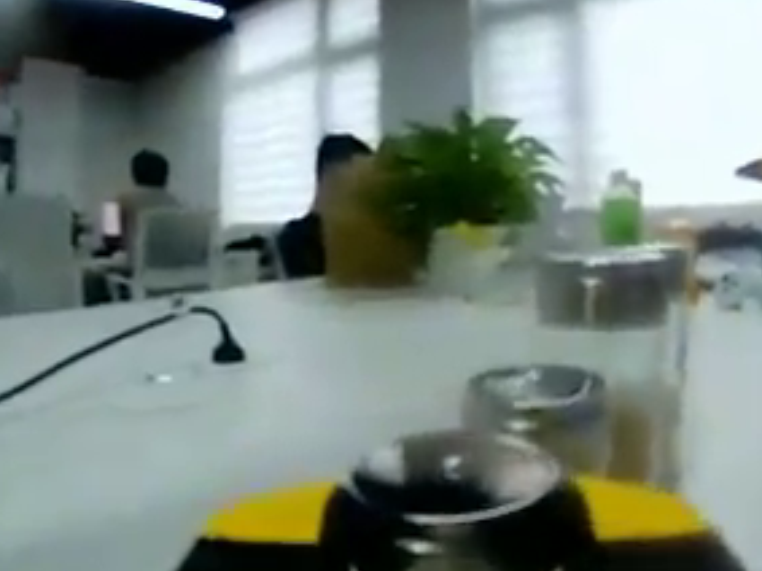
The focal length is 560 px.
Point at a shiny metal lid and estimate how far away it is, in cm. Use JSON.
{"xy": [626, 286], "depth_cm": 20.5}
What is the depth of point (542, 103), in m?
2.784
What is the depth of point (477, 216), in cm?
109.1
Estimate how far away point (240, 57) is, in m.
4.101
